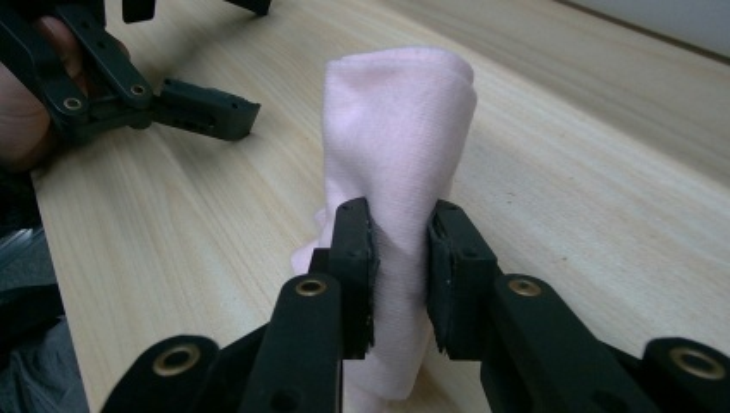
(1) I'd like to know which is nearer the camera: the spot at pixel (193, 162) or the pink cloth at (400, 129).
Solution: the pink cloth at (400, 129)
